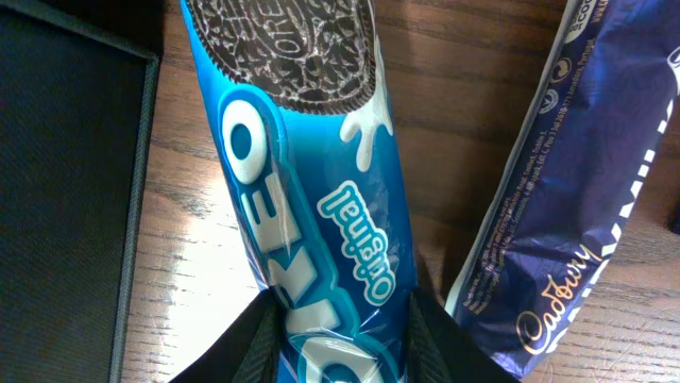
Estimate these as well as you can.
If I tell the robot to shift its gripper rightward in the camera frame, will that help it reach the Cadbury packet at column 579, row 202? yes
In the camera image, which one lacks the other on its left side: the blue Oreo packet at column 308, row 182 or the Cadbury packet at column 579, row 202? the blue Oreo packet
